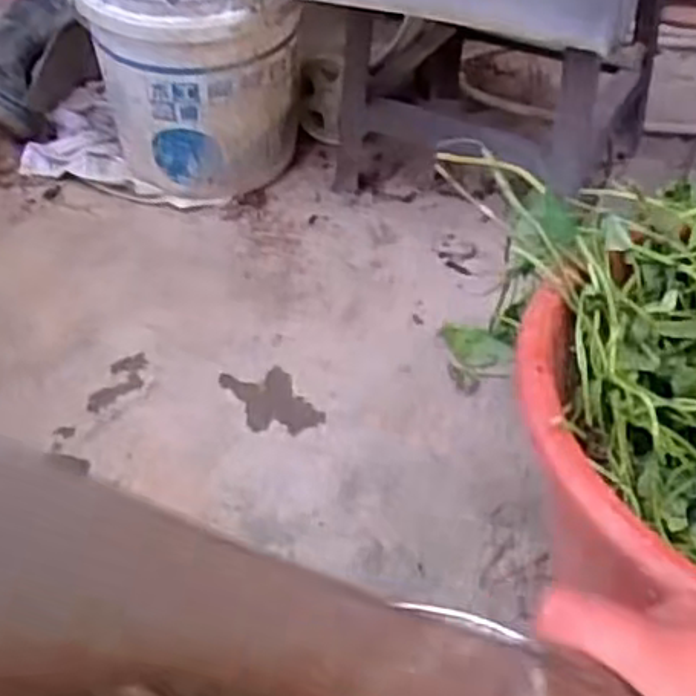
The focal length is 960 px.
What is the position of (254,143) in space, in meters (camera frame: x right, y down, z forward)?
(-0.119, -0.262, 1.217)

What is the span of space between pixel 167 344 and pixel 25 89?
503 mm

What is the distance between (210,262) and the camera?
1.182 m

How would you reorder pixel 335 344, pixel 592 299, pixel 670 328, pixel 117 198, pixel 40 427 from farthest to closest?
pixel 117 198 > pixel 335 344 > pixel 40 427 > pixel 670 328 > pixel 592 299

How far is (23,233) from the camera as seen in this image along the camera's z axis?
119.0 cm

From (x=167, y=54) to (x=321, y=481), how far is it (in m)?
0.502

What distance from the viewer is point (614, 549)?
62.5 centimetres

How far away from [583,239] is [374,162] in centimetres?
57.7

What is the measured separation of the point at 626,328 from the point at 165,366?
0.496 meters

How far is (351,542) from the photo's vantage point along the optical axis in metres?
0.909

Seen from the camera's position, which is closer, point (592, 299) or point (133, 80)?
point (592, 299)

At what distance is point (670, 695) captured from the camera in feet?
0.868

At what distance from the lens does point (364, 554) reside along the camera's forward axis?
897mm

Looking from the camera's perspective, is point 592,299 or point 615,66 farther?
point 615,66

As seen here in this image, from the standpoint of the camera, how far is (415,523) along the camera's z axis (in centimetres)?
92.8

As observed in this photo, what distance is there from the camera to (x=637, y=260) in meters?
0.841

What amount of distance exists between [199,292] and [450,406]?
0.329 meters

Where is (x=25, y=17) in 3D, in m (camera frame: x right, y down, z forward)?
(-0.474, -0.486, 1.397)

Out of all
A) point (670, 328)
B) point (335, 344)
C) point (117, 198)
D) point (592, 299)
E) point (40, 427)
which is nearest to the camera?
point (592, 299)

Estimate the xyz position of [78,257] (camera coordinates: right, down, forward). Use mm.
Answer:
(-328, -110, 1167)

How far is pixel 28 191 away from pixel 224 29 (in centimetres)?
38.2

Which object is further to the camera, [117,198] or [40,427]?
[117,198]

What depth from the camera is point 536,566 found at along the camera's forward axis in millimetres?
880
